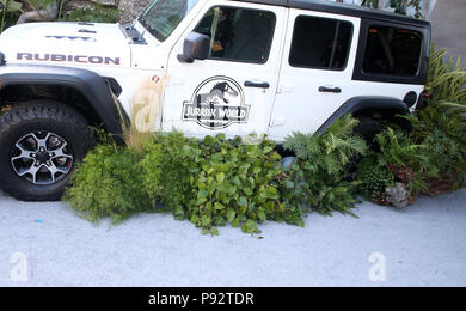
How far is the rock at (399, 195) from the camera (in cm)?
450.8
